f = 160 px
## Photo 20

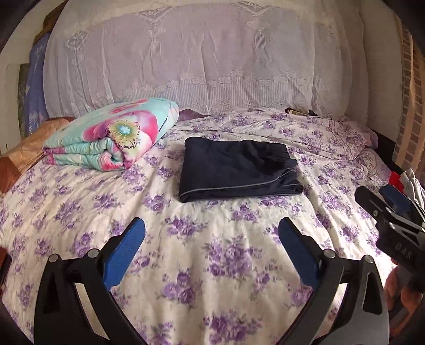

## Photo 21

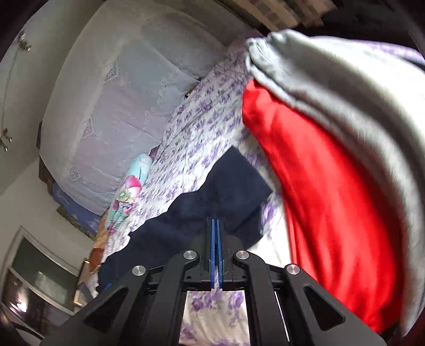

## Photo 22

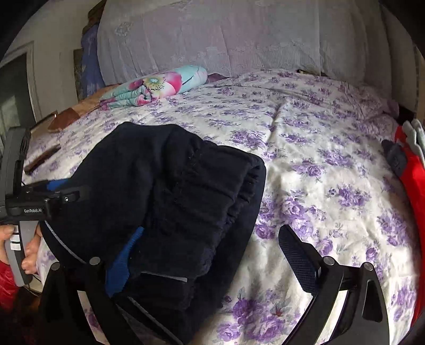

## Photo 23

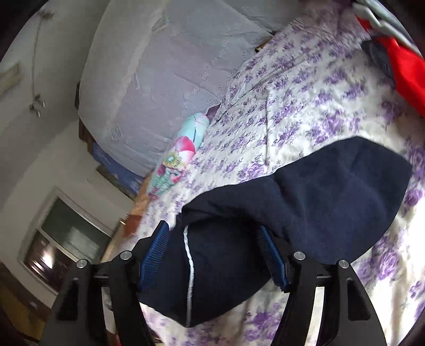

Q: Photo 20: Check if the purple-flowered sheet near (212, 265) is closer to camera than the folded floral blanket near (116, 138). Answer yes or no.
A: Yes
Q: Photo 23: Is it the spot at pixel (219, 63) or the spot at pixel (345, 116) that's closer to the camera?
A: spot at pixel (345, 116)
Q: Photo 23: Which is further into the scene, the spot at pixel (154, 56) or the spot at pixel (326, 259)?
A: spot at pixel (154, 56)
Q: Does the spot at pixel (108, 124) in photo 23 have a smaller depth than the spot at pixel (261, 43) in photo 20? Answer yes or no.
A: No
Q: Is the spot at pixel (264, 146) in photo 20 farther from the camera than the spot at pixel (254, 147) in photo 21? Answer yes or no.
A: Yes
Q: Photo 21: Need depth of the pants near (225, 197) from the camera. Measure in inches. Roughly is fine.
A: 8
